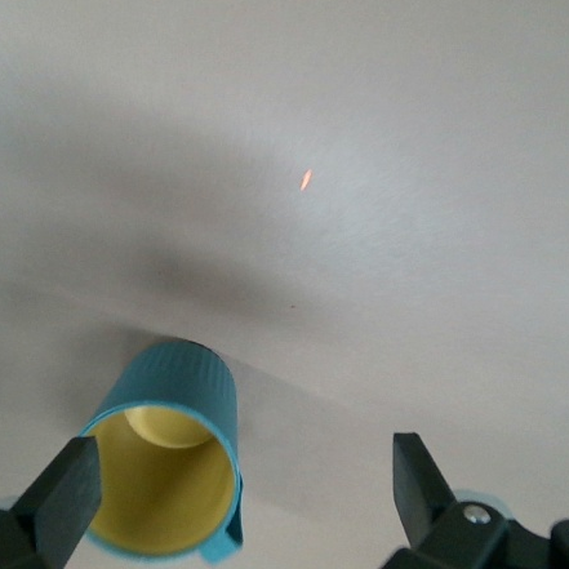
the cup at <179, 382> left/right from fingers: Left by 38 mm.
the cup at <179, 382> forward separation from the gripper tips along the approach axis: 88 mm.
